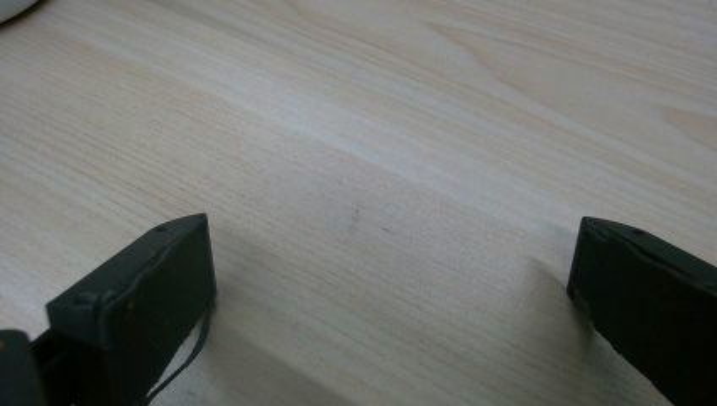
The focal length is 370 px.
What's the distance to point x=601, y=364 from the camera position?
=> Along the camera's viewing axis, point x=601, y=364 is 91 mm out.
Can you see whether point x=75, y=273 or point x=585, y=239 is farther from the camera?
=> Of point x=75, y=273 and point x=585, y=239, the one sitting further away is point x=75, y=273.
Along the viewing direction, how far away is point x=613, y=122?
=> The camera is separated from point x=613, y=122 by 125 mm.
